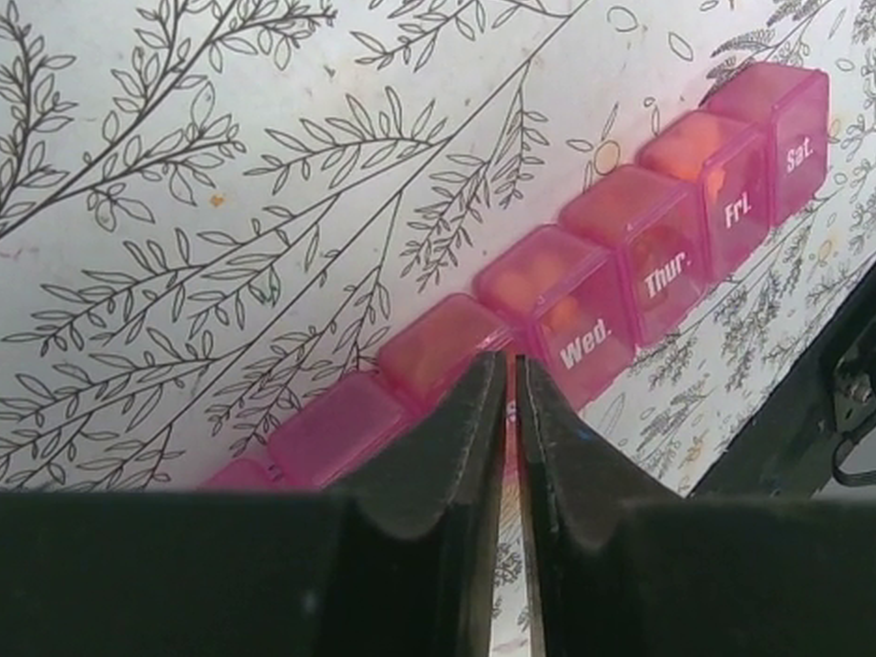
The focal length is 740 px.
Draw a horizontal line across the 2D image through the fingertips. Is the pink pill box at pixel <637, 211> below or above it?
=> above
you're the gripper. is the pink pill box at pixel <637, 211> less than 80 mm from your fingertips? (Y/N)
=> Y
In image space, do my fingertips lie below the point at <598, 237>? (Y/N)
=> Y
